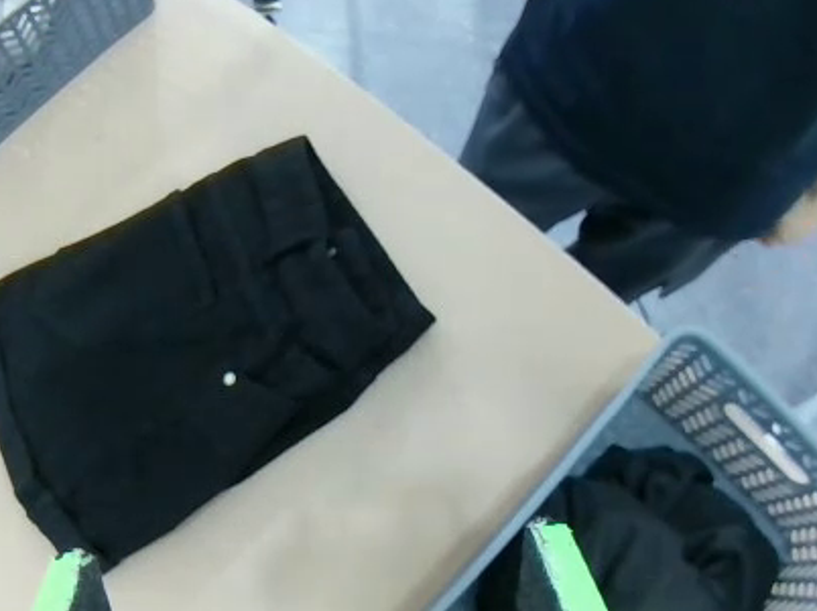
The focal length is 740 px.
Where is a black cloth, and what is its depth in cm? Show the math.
Pixel: (155, 360)
Endpoints: (3, 452), (371, 236)
Apparent size = sqrt((371 - 3)**2 + (452 - 236)**2) = 427 px
True size ~ 32.7 cm
Depth = focal length * true size / apparent size = 740 * 32.7 / 427 = 56.7 cm
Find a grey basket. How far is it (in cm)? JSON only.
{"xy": [698, 402], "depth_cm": 48.7}
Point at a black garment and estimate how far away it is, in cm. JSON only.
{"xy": [675, 555], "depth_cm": 40.1}
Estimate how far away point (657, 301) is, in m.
1.504
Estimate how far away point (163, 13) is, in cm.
65.0
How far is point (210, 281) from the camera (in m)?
0.542
